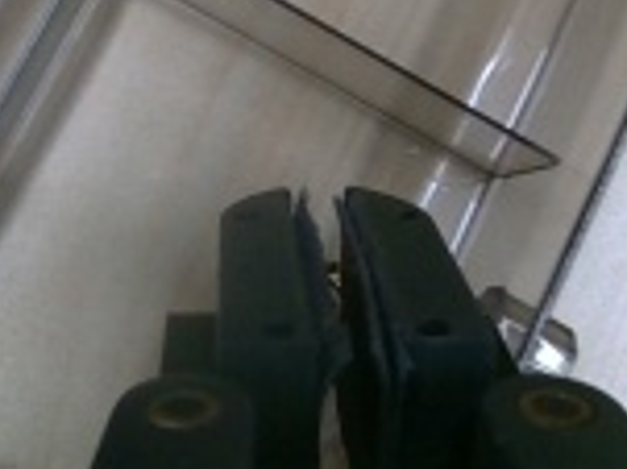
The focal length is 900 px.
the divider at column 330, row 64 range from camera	12.9 cm.
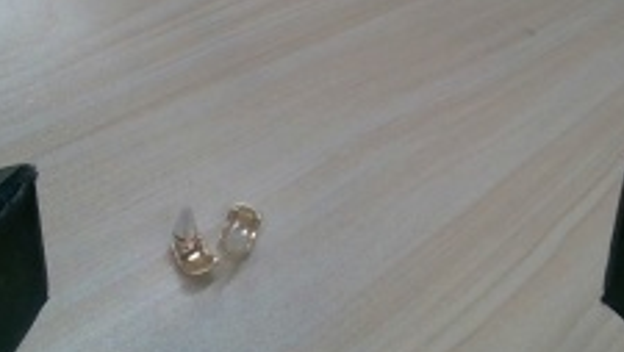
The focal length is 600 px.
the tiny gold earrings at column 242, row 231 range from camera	17.0 cm.
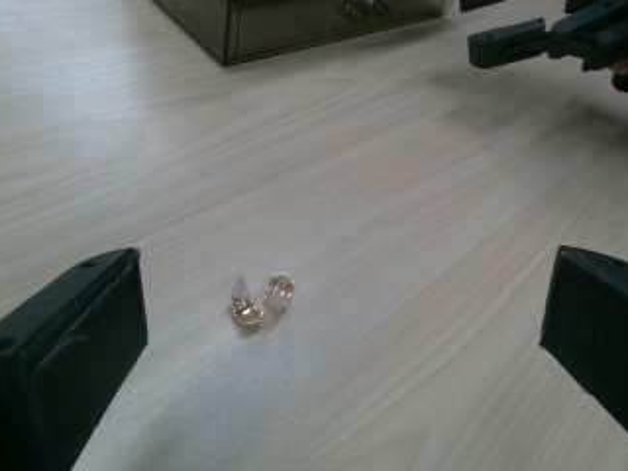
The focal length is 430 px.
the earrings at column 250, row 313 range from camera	15.8 cm.
